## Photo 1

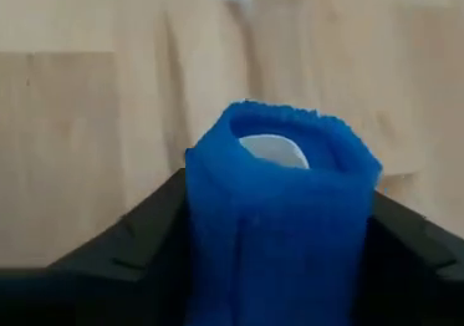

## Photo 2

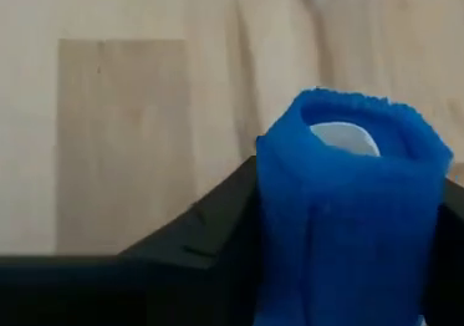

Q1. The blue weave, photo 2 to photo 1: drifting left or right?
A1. left

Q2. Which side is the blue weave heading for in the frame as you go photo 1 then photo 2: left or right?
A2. right

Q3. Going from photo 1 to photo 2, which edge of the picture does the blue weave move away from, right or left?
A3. left

